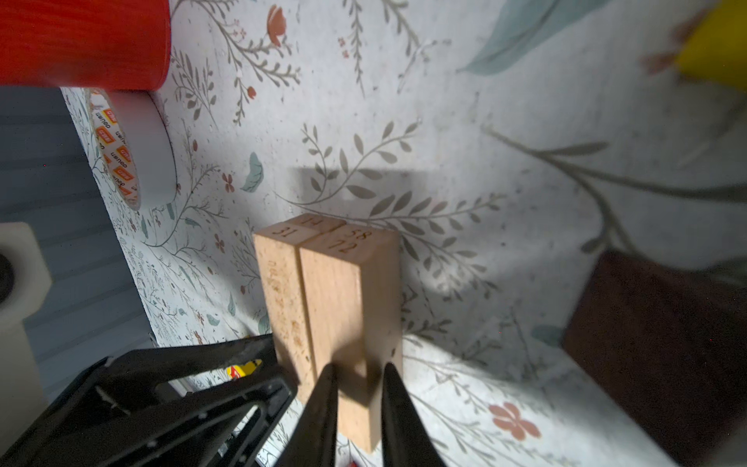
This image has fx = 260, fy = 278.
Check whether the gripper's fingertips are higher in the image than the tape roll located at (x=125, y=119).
No.
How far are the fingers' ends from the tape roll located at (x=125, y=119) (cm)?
The fingertips are 21cm from the tape roll located at (x=125, y=119).
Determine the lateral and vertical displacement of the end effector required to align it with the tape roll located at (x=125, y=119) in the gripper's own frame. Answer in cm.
To line the gripper up with the tape roll located at (x=125, y=119) in its own frame, it should move 15cm to the left and 7cm up.
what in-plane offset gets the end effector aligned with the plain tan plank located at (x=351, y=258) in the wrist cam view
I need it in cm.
Jog 0cm to the left and 5cm up.
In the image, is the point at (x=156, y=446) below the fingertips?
Yes.
